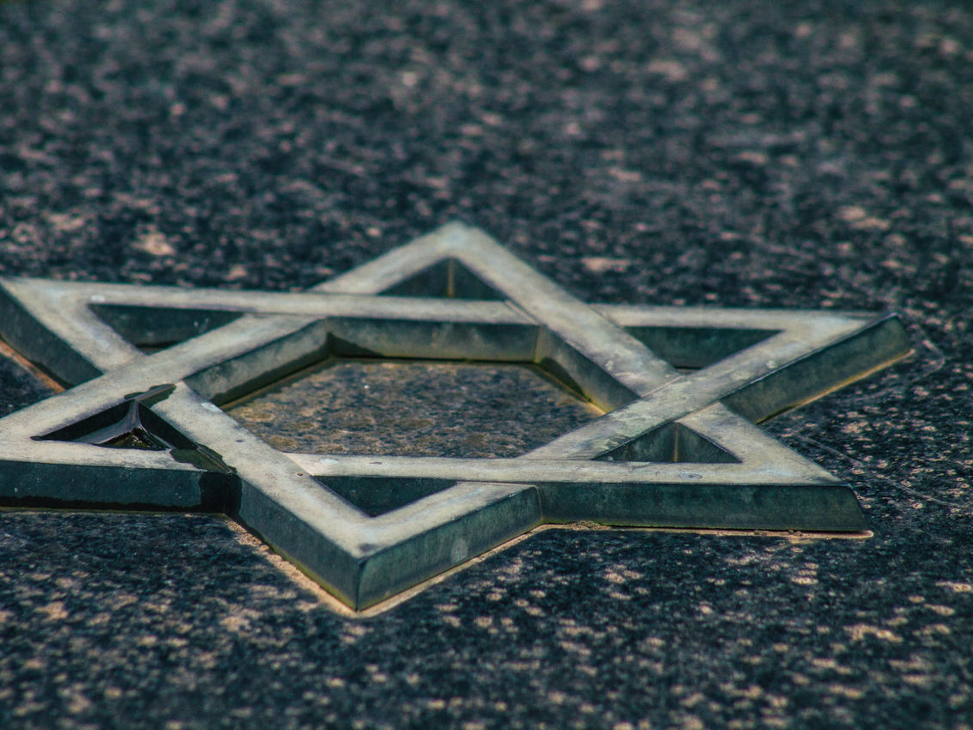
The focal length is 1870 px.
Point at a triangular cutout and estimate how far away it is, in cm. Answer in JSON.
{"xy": [160, 323], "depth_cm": 31.0}
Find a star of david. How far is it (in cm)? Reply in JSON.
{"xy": [437, 500], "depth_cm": 26.0}
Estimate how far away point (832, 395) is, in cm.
30.2
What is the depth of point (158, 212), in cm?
36.0
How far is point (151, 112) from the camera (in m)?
0.404
